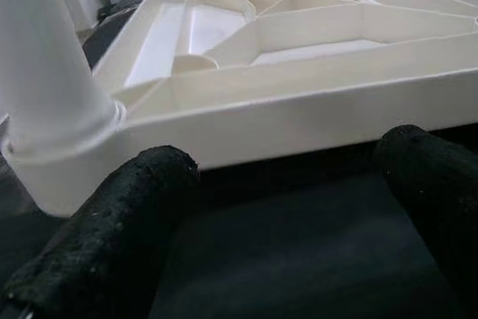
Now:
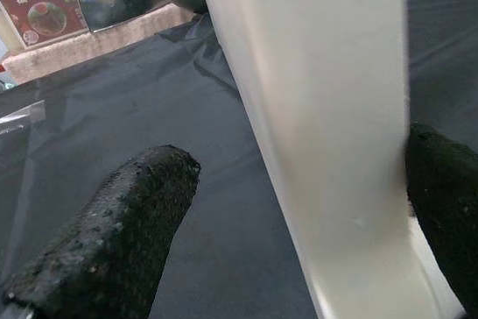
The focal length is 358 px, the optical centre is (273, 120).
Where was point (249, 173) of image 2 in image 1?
hidden
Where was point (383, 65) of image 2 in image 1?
out of view
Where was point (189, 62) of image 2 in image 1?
out of view
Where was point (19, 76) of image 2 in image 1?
out of view
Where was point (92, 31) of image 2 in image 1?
out of view
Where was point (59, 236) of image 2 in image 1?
on the gripper
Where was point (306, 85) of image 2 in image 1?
out of view
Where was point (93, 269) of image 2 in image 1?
on the gripper
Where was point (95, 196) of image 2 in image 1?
on the gripper
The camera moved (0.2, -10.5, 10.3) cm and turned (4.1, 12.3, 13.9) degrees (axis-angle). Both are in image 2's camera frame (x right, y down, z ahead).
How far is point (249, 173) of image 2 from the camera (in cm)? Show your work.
Same point in image 1: hidden, so can't triangulate
Estimated depth ≈ 25.6 cm
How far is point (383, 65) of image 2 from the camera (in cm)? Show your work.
Same point in image 1: out of view, so can't triangulate
Estimated depth ≈ 8.0 cm
